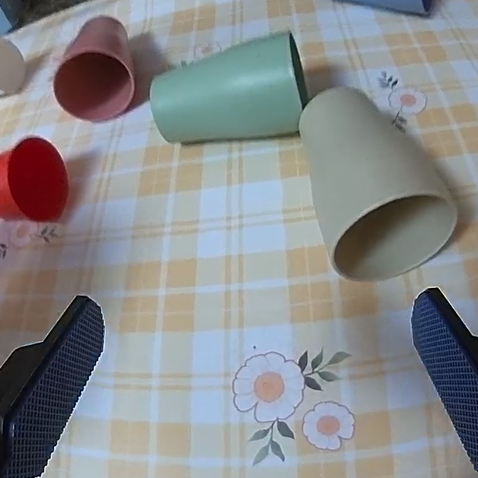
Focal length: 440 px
**Question:** In which direction, left or right, would the beige cup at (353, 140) need to slide to be horizontally centred in this wrist-camera image?
**Answer:** Left

**Question:** With an aperture of 20 centimetres, is the gripper too narrow for the beige cup?
**Answer:** No

